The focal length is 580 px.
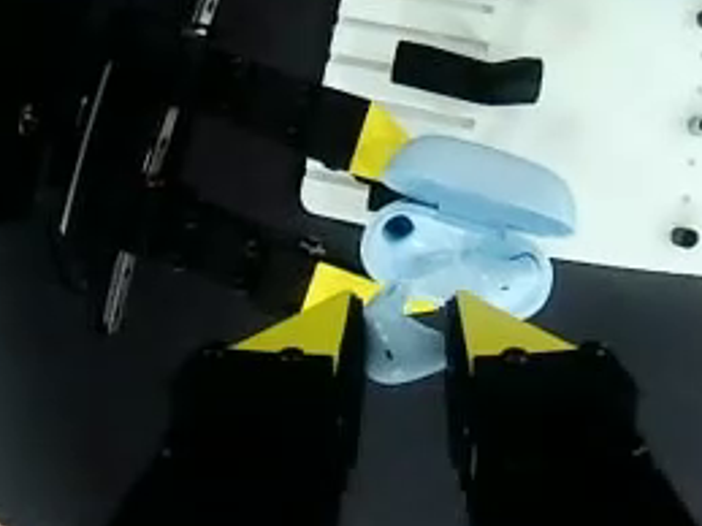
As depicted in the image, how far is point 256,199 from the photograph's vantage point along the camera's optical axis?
29.6 cm

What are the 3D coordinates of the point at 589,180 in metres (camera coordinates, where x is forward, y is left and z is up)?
(0.270, -0.119, 0.038)

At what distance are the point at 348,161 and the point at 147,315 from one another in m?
0.209

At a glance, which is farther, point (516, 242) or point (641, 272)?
point (641, 272)

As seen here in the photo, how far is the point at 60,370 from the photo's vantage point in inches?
13.00

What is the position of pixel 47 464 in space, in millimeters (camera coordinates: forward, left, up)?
(346, 210, -156)

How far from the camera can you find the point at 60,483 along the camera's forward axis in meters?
0.347

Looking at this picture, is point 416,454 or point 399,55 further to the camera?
point 416,454

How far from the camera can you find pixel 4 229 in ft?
1.053

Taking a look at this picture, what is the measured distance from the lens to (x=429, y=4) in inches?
10.46

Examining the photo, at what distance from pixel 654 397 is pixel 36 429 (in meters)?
0.382

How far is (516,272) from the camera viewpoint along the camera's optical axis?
140 mm

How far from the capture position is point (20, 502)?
35.8 cm

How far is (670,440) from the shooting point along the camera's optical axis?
0.956ft

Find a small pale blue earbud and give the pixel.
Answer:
(405,340)

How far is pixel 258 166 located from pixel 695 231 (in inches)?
8.96

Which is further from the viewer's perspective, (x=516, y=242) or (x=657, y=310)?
(x=657, y=310)

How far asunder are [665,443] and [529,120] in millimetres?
208
